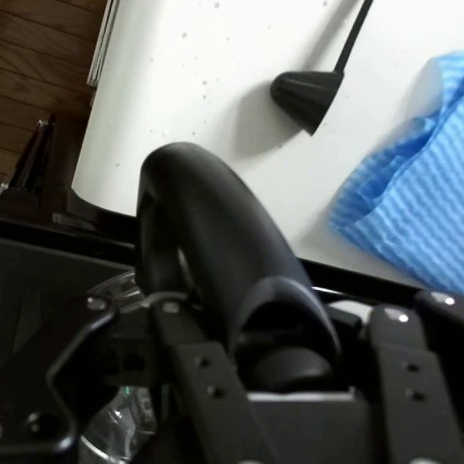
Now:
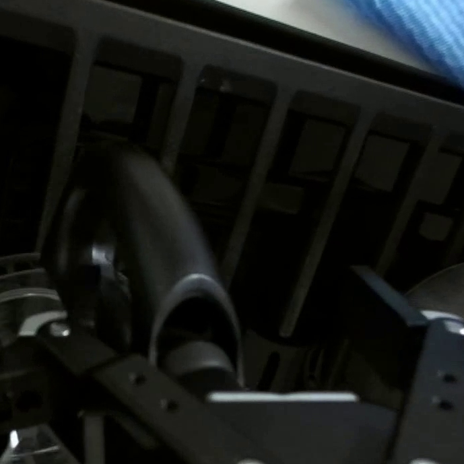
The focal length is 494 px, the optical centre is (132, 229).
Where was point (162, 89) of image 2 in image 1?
hidden
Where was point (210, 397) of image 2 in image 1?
on the gripper
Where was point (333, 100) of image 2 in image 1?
hidden
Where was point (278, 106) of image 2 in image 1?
hidden
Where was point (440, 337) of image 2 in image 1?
on the gripper
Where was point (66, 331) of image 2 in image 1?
on the gripper
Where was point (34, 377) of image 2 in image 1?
on the gripper
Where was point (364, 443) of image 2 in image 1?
on the gripper
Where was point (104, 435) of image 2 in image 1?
on the gripper
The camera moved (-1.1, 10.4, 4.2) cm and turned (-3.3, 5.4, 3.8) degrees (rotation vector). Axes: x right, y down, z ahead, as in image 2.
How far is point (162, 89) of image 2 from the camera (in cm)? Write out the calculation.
In image 1: hidden, so can't triangulate
Depth ≈ 23.8 cm
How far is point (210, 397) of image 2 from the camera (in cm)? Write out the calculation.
In image 1: it moves with the camera, so can't triangulate
Depth ≈ 9.9 cm
